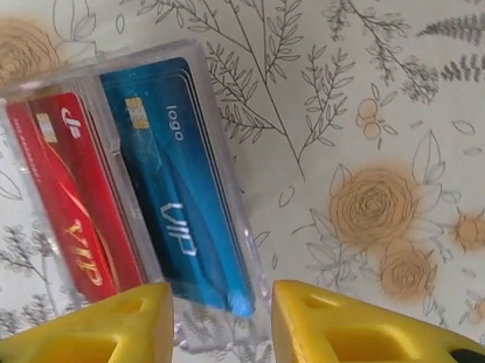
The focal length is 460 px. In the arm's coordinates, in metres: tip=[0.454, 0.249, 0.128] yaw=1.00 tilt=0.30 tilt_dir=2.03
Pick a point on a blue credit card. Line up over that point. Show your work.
Blue credit card: pixel (166, 147)
Spot straight below the gripper: (194, 208)
Offset right in the image ~ -0.008 m
Offset up in the image ~ 0.020 m
Image right, in the arm's axes = (cos(yaw), sin(yaw)) = (cos(1.00), sin(1.00)) = (0.540, 0.841)
Image up, in the arm's axes = (-sin(yaw), cos(yaw)) = (-0.841, 0.540)
Move = offset right * image right + offset up * image up = -0.008 * (0.540, 0.841) + 0.020 * (-0.841, 0.540) = (-0.021, 0.004) m
Target = tip + move = (0.454, 0.249) + (-0.021, 0.004) = (0.433, 0.253) m
Distance to move = sqrt((-0.021)**2 + 0.004**2) = 0.021 m
Already lined up (within 0.02 m)? 0.021 >= 0.02, so no
